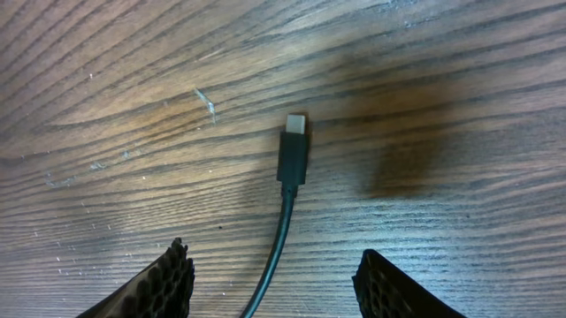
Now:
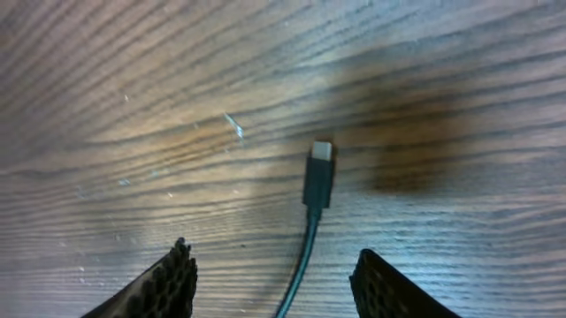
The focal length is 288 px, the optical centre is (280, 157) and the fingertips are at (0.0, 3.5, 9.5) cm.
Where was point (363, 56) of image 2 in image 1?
[335, 20]
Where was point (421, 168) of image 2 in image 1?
[398, 139]
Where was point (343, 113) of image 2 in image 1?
[317, 83]
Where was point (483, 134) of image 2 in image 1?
[461, 101]
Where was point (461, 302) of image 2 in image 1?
[439, 275]
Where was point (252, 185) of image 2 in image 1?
[226, 163]
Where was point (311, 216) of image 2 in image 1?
[286, 194]
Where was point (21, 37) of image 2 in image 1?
out of view
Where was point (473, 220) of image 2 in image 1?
[452, 191]
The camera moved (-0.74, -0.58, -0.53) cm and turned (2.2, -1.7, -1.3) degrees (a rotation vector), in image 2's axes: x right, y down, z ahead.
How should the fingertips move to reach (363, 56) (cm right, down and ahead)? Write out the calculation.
Match in image 1: (335, 20)
Lens distortion: small
Without the rotation = (335, 20) rotated by (-2.2, 1.7, 1.3) degrees = (346, 34)
Parallax in y = 34 - 56 = -22 px
Pixels from centre = 34 - 157 = -123 px
Depth = (focal length × move down - pixels from centre × move ahead) / parallax = (288 × (-0.58) - (-123) × (-0.53)) / (-22) = (-167.04 - 65.19) / (-22) = -232.23 / (-22) = 10.6 cm
Right of the camera = (x - centre x) × depth / focal length = (363 - 280) × 10.6 / 288 = 3.1 cm
Down from the camera = (y - centre y) × depth / focal length = (56 - 157) × 10.6 / 288 = -3.7 cm
Offset = (right, down, depth) - fingertips = (3.1, -3.7, 10.6) - (0.0, 3.5, 9.5) = (3.1, -7.2, 1.1) cm
If I closed now, would that point be between the fingertips? no
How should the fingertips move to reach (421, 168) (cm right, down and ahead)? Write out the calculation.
Match in image 1: (398, 139)
Lens distortion: small
Without the rotation = (398, 139) rotated by (-2.2, 1.7, 1.3) degrees = (408, 153)
Parallax in y = 153 - 168 = -15 px
Pixels from centre = 153 - 157 = -4 px
Depth = (focal length × move down - pixels from centre × move ahead) / parallax = (288 × (-0.58) - (-4) × (-0.53)) / (-15) = (-167.04 - 2.12) / (-15) = -169.16 / (-15) = 11.3 cm
Right of the camera = (x - centre x) × depth / focal length = (421 - 280) × 11.3 / 288 = 5.5 cm
Down from the camera = (y - centre y) × depth / focal length = (168 - 157) × 11.3 / 288 = 0.4 cm
Offset = (right, down, depth) - fingertips = (5.5, 0.4, 11.3) - (0.0, 3.5, 9.5) = (5.5, -3.1, 1.8) cm
If I closed now, would that point be between the fingertips? no
